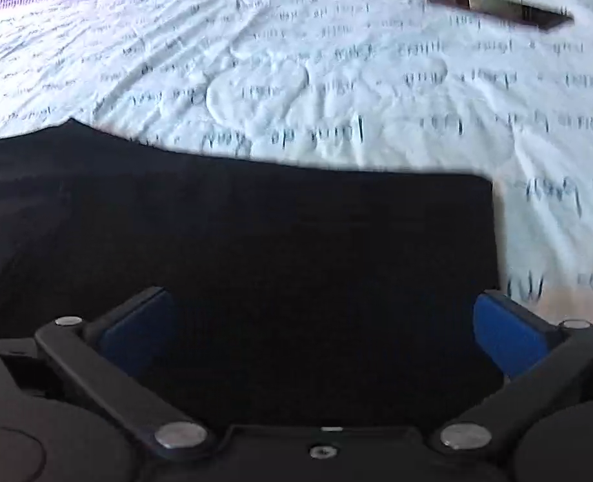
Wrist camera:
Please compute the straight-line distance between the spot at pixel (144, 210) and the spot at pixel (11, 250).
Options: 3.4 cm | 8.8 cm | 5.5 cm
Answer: 8.8 cm
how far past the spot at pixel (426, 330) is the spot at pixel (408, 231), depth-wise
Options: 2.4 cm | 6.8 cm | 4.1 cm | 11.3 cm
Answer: 4.1 cm
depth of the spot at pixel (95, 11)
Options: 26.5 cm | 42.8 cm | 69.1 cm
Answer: 69.1 cm
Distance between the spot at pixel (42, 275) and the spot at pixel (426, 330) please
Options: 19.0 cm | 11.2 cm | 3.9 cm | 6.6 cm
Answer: 19.0 cm
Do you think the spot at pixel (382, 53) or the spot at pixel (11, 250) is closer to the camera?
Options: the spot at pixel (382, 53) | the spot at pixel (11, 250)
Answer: the spot at pixel (11, 250)
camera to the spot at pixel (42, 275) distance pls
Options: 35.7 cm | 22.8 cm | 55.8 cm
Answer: 22.8 cm
